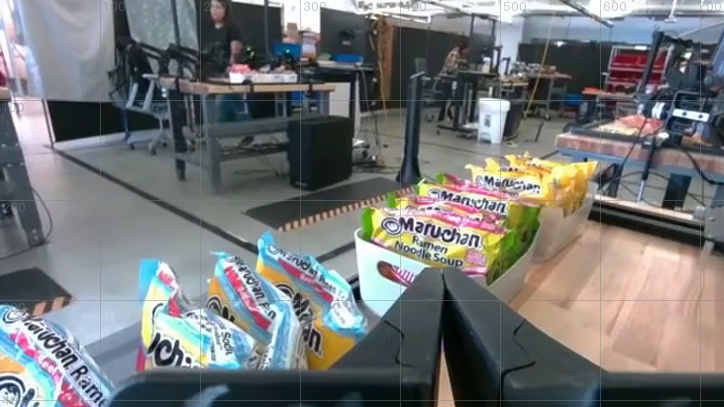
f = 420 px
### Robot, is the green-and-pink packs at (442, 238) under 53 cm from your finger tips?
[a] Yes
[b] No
[a] Yes

